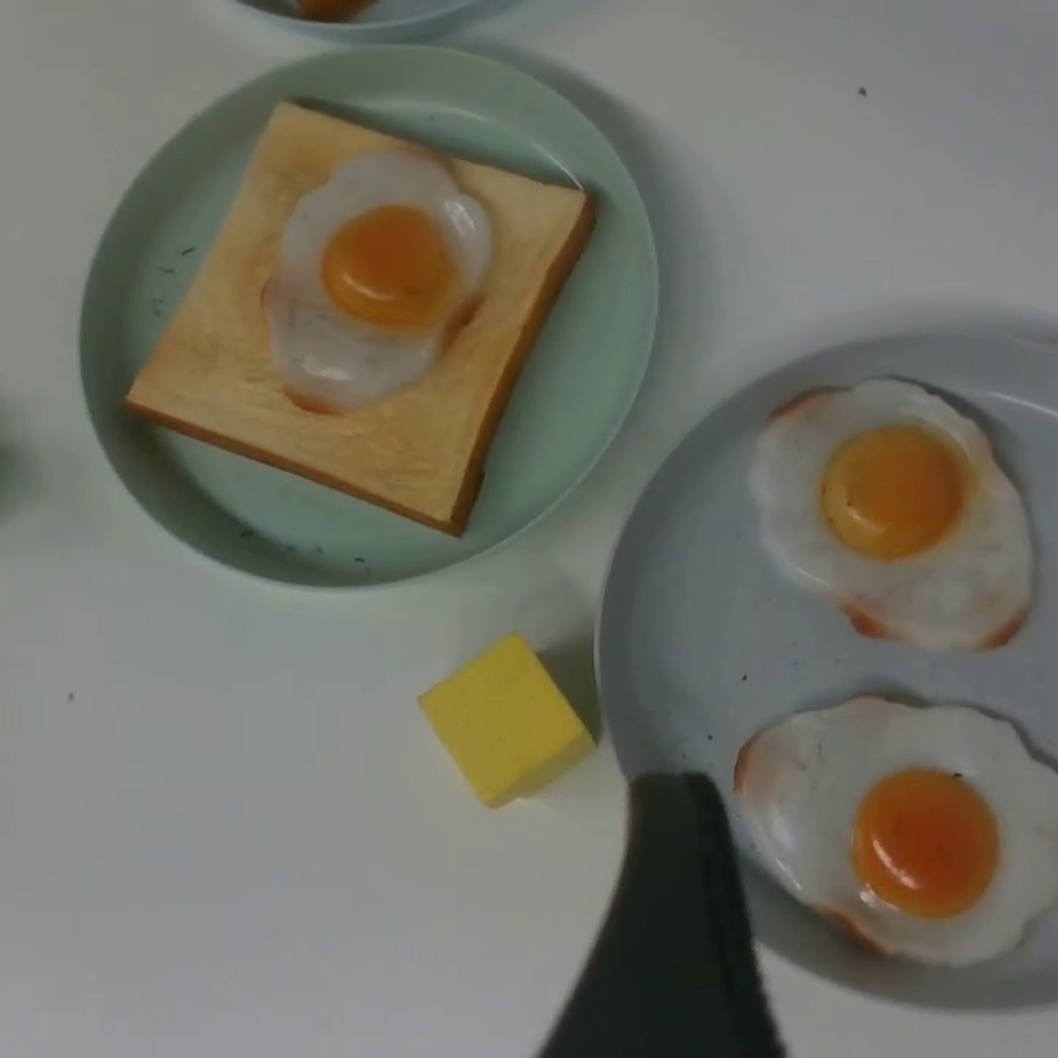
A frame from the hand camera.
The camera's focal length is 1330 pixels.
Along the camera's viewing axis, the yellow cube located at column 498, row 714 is 36.3 centimetres out.
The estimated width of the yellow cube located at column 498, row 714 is 3.4 centimetres.
